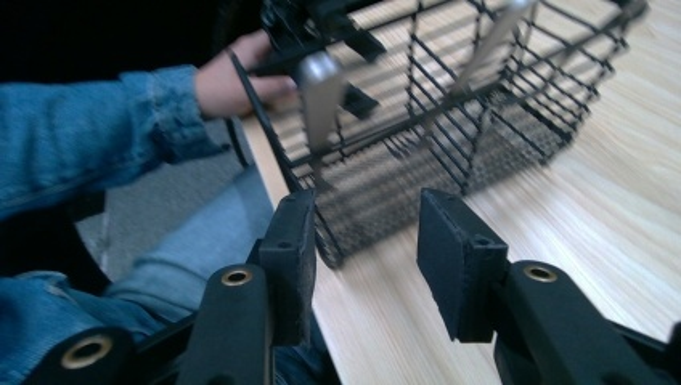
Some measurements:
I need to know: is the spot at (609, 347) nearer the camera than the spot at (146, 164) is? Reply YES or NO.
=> YES.
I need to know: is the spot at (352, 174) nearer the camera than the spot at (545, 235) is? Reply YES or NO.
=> NO.
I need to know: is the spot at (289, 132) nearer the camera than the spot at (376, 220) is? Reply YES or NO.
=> NO.
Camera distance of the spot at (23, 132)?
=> 31.2 cm.
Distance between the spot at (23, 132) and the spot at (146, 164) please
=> 10.1 cm.
